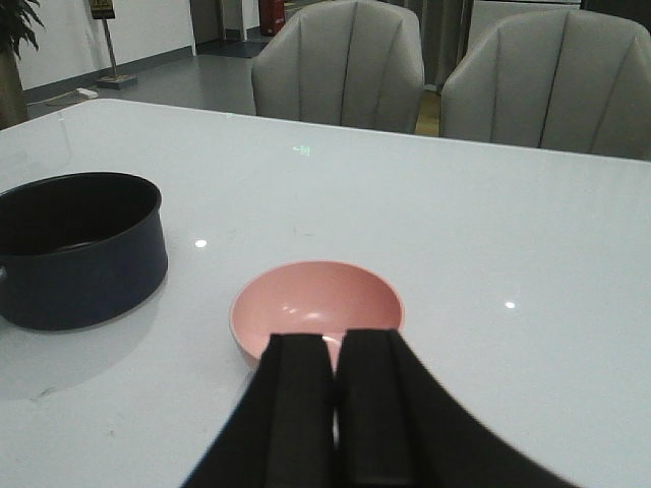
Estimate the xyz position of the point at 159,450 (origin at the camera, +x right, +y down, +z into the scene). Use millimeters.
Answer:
(-112, 150, 346)

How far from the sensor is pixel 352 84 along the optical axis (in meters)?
1.368

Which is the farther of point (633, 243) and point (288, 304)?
point (633, 243)

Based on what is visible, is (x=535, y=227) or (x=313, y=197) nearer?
(x=535, y=227)

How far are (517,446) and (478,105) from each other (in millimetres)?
972

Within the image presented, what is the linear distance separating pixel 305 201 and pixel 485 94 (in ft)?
2.323

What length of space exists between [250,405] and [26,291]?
0.409 m

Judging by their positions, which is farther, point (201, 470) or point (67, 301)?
point (67, 301)

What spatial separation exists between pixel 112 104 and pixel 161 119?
0.168 m

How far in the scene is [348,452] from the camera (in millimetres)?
81

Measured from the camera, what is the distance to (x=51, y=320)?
442 millimetres

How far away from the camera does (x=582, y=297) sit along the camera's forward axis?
0.489 meters

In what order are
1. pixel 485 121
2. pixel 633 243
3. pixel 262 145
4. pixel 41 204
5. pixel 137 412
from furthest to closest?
pixel 485 121 → pixel 262 145 → pixel 633 243 → pixel 41 204 → pixel 137 412

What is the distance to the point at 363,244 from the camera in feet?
1.889

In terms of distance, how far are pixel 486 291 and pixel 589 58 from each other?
87.2 cm

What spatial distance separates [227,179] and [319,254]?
0.810 feet

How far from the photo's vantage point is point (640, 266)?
533 millimetres

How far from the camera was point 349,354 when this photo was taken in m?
0.103

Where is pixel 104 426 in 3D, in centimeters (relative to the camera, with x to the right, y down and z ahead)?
(-15.7, 14.0, 36.4)

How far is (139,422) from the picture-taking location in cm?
36.6

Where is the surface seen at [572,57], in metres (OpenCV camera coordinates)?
(0.562, -0.394, 1.139)

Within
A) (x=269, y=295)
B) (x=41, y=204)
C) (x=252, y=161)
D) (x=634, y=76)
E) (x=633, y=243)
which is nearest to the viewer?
(x=269, y=295)

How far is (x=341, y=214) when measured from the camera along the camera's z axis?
25.17 inches
